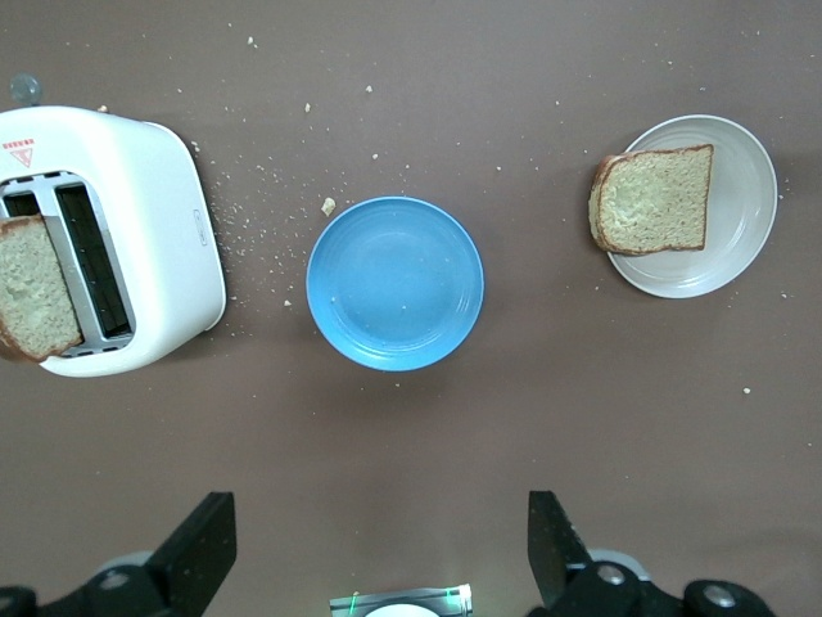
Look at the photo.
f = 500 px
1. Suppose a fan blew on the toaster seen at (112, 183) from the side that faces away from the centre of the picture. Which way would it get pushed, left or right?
Right
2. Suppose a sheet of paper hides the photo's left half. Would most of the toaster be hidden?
Yes
